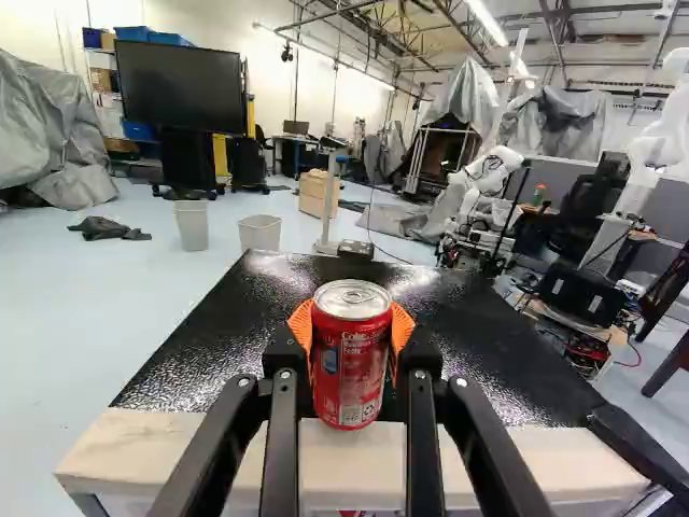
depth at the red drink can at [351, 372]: 0.6 feet
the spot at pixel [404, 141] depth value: 26.2 feet
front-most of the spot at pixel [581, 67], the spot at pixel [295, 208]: the spot at pixel [295, 208]
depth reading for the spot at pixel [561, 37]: 17.9 feet
